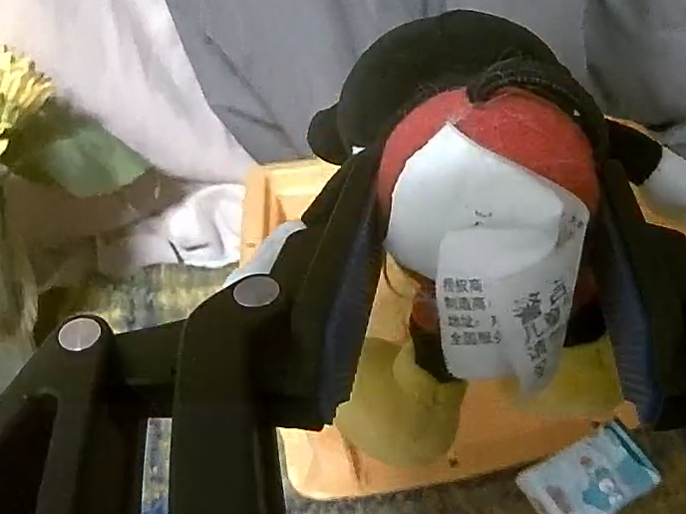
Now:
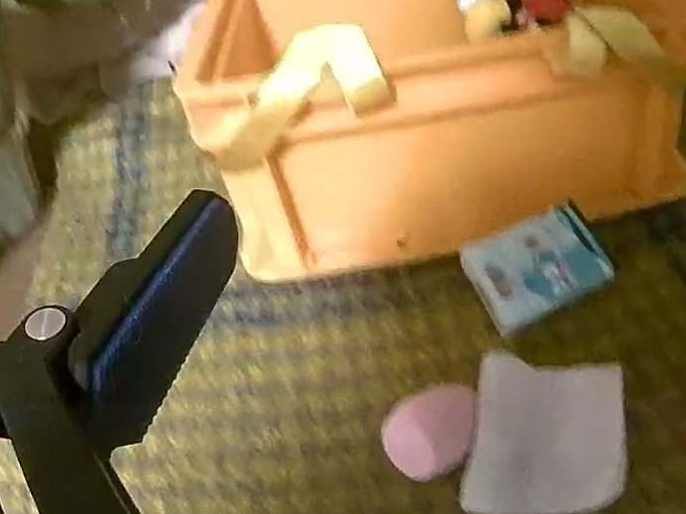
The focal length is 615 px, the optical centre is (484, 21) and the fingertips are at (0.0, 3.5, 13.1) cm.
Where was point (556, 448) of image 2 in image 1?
out of view
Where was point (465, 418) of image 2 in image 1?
out of view
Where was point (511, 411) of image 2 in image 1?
out of view
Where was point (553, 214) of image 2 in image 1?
[603, 434]
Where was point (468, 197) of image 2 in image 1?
[519, 418]
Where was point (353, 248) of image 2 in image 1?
[404, 465]
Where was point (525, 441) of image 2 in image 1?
out of view
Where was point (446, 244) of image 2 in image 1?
[497, 460]
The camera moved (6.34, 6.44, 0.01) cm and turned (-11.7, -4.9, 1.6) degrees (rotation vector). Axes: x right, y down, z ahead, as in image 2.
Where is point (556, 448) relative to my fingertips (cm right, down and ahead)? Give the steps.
Same point in image 1: out of view, so can't triangulate
Depth: about 22.9 cm
Right of the camera: about 3.2 cm
Down from the camera: about 19.5 cm
Offset = (right, down, depth) - fingertips = (3.2, 19.5, 22.9) - (0.0, 3.5, 13.1) = (3.2, 16.0, 9.8) cm
Between the fingers? no
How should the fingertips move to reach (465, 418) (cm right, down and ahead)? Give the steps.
Same point in image 1: out of view, so can't triangulate
Depth: about 23.2 cm
Right of the camera: about -0.9 cm
Down from the camera: about 17.7 cm
Offset = (right, down, depth) - fingertips = (-0.9, 17.7, 23.2) - (0.0, 3.5, 13.1) = (-0.9, 14.2, 10.1) cm
Between the fingers? no
